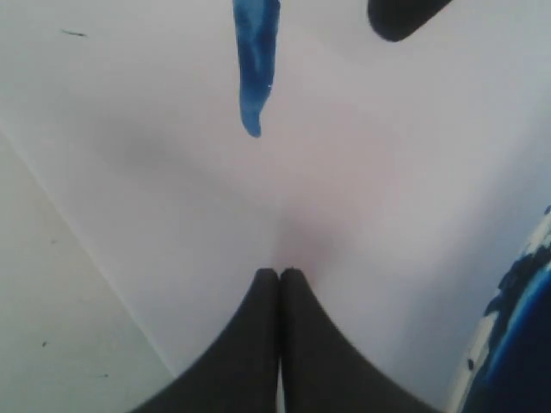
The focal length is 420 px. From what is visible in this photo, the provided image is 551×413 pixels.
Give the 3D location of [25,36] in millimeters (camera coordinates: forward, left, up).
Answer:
(132, 76, 47)

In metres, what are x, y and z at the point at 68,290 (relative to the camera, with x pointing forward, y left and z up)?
(0.115, 0.055, -0.028)

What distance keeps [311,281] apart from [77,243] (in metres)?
0.069

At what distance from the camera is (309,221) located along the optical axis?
13.7 cm

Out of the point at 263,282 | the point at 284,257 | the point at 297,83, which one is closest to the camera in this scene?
the point at 263,282

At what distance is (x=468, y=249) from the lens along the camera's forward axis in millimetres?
148

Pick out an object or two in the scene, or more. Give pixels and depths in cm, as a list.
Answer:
- paper [173,172]: 13.1 cm
- square dish [525,345]: 13.9 cm

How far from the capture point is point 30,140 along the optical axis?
12.4 centimetres

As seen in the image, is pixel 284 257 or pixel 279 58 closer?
pixel 284 257

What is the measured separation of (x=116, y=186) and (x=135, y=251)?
0.020 m

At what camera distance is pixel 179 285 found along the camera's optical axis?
0.122 metres

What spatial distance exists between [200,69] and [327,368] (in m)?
0.107

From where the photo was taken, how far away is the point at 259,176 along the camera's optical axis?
0.138 metres

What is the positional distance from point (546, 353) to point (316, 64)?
0.411ft

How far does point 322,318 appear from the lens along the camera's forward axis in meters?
0.089

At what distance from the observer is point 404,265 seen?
14.0 cm

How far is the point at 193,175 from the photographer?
0.132 metres

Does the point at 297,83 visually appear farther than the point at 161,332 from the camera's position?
Yes
